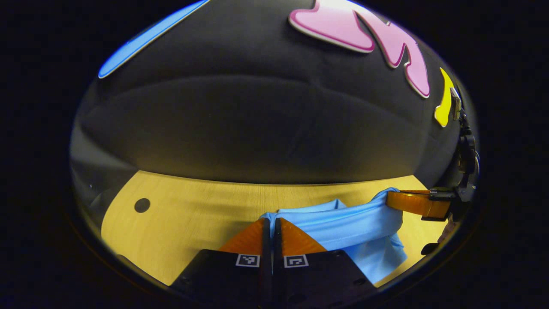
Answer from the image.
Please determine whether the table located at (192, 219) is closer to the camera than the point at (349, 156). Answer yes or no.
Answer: yes
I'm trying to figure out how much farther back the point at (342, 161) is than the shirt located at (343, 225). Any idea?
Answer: 3.3 in
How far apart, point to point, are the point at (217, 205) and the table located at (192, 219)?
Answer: 2.4 in
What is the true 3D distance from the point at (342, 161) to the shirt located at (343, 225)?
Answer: 5.5 in
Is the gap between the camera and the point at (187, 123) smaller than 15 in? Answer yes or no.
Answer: yes
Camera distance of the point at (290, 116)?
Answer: 6.8 in
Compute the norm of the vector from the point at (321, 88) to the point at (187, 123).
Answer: 7.3 in
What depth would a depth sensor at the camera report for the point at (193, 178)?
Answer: 10.7 in
